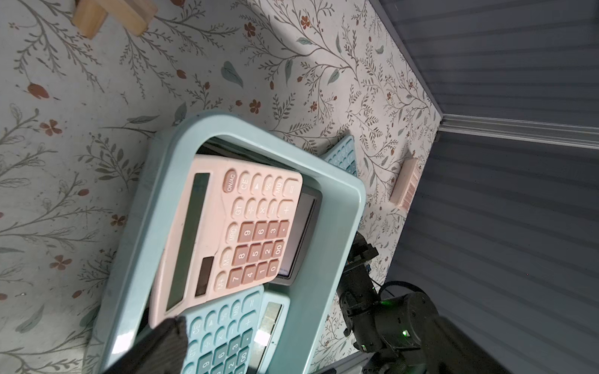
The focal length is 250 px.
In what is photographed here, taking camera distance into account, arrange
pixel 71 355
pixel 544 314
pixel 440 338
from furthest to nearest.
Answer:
pixel 544 314, pixel 71 355, pixel 440 338

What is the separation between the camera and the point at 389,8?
0.471 m

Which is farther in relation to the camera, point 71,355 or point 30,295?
point 71,355

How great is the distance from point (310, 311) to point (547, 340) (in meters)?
0.639

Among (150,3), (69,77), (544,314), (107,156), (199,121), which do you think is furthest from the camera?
(544,314)

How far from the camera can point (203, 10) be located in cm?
25.7

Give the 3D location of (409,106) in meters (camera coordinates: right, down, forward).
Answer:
(0.256, -0.176, 0.588)

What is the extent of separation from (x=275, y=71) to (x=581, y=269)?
2.494 ft

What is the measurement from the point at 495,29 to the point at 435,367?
0.534 m

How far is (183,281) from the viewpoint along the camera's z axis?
189mm

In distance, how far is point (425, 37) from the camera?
504 mm

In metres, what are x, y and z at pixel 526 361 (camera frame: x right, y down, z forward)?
(0.526, 0.379, 0.582)

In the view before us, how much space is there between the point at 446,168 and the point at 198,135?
81.6 centimetres

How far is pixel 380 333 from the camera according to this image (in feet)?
1.098

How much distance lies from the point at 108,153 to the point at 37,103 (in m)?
0.056

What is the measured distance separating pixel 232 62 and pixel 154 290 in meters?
0.234

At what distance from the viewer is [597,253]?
1.785ft

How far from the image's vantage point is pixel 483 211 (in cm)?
69.5

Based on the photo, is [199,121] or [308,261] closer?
[199,121]

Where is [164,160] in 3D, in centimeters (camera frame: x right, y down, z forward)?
(-7.3, -1.3, 13.8)

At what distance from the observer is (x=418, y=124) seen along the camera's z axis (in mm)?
641

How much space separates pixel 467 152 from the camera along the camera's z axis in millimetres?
751

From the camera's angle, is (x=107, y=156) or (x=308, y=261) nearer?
(x=107, y=156)
